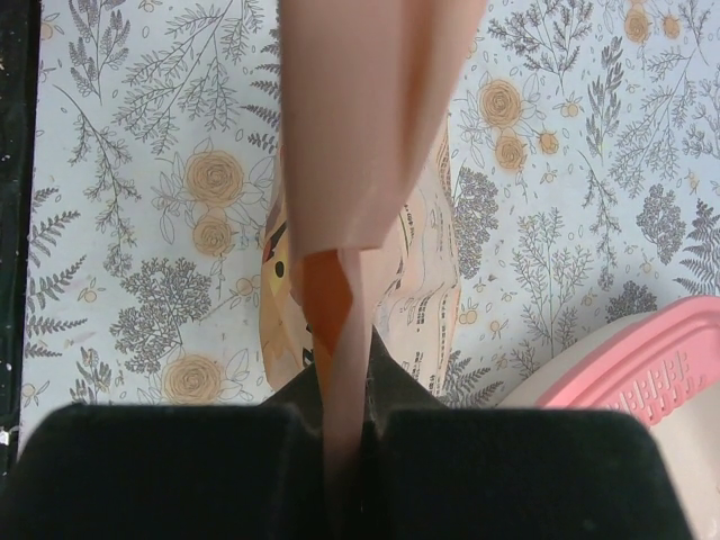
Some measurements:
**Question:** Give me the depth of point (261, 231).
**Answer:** 324 millimeters

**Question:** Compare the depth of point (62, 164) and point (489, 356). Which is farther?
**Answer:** Point (489, 356)

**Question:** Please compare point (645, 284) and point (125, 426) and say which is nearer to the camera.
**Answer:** Point (125, 426)

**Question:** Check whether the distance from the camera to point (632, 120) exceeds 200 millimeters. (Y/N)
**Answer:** Y

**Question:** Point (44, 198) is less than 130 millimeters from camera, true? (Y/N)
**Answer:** N

